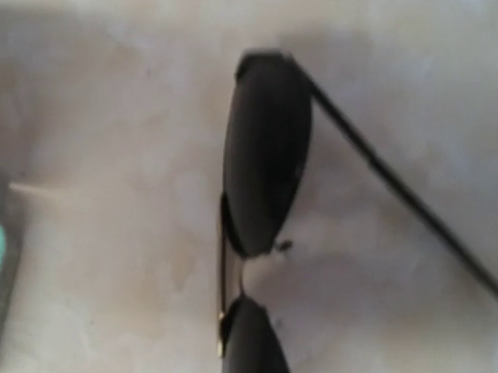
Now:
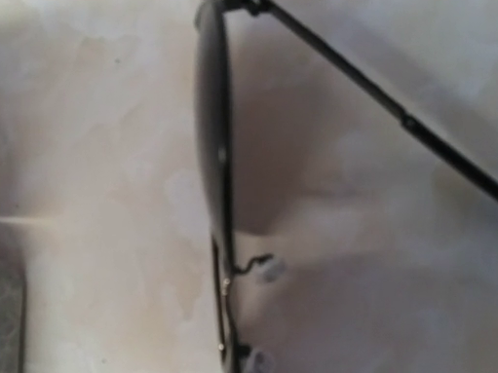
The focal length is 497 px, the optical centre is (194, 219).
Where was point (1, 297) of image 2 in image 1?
[7, 255]
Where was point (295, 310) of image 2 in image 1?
[267, 292]
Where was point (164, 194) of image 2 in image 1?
[173, 188]
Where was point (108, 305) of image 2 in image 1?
[105, 273]
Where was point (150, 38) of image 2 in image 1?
[181, 61]
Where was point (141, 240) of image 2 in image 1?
[146, 222]
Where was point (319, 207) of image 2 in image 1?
[295, 218]
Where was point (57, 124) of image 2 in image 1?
[79, 110]
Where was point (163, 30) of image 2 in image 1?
[193, 57]
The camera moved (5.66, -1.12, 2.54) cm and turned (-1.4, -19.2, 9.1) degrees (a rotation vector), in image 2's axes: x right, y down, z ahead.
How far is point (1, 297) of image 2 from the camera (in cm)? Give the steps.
Match in image 1: (7, 255)
Lens distortion: too large to triangulate
Depth by eye ≈ 15.0 cm
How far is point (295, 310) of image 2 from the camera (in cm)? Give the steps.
Match in image 1: (267, 292)
Lens distortion: small
With the camera's turn undone = (267, 292) rotated by (1.4, 19.2, -9.1) degrees = (464, 259)
Disparity in x = 464 − 295 = 169 px
Pixels from centre = 464 − 194 = 270 px
Depth = (focal length × move right − pixels from centre × move ahead) / disparity = (497 × 5.66 − 270 × 2.54) / 169 = (2813.02 − 685.8) / 169 = 2127.22 / 169 = 12.6 cm
